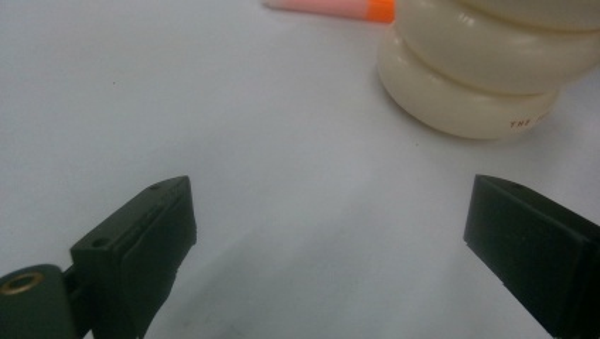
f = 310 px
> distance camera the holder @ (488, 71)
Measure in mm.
roughly 133 millimetres
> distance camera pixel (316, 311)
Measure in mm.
roughly 116 millimetres
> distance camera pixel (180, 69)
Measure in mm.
roughly 186 millimetres
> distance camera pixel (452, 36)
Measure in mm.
roughly 132 millimetres
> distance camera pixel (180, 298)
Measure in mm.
roughly 114 millimetres
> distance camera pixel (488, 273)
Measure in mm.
roughly 130 millimetres
